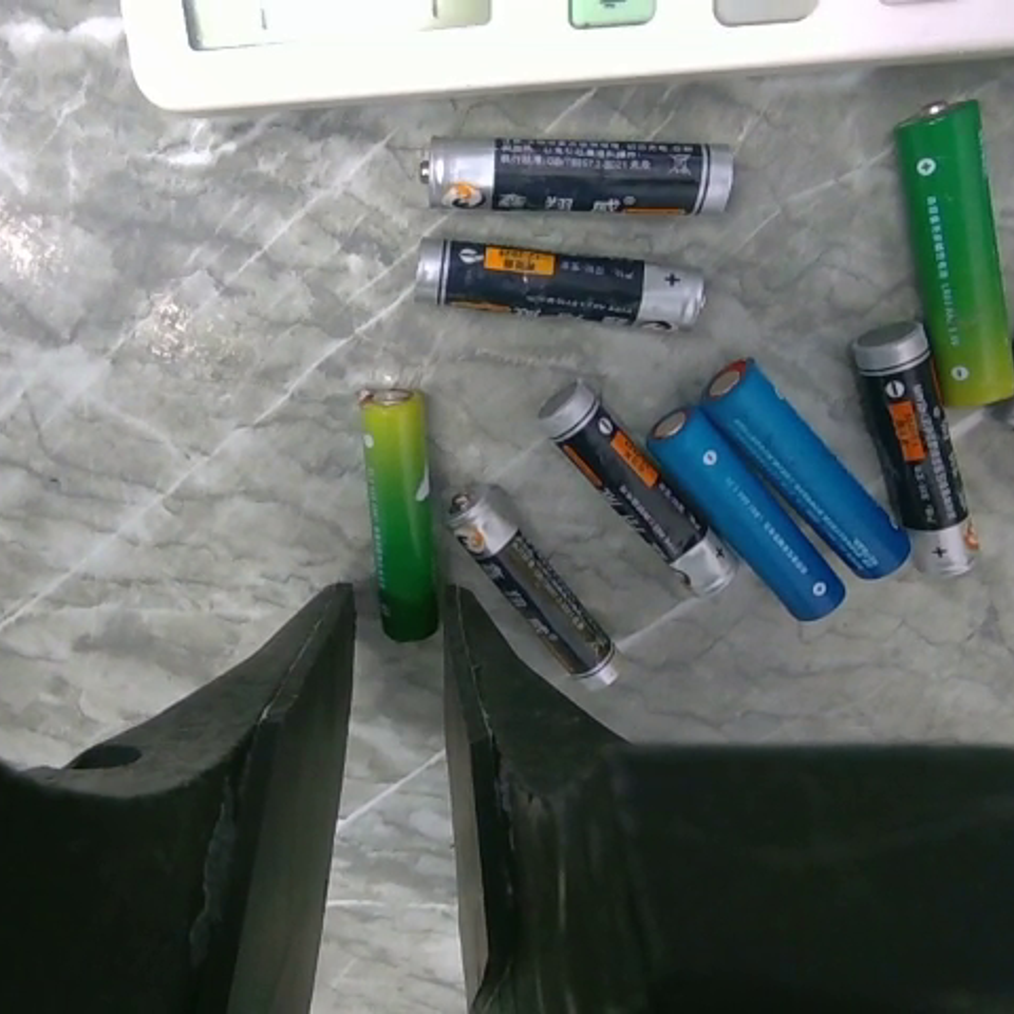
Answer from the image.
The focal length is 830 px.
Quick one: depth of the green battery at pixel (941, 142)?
approx. 112 mm
